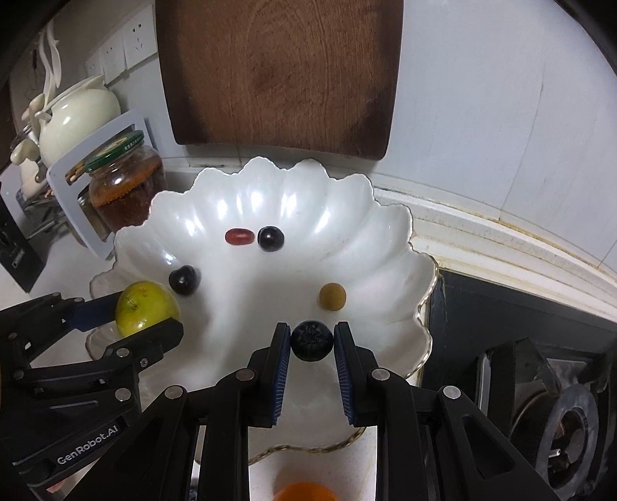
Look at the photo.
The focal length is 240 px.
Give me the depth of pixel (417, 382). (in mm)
158 millimeters

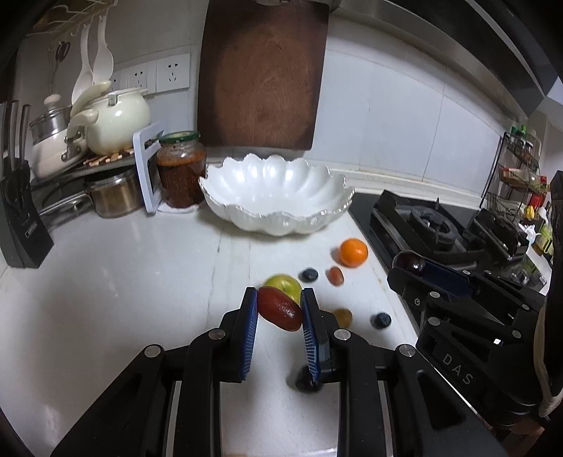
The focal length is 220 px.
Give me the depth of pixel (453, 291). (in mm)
121 millimeters

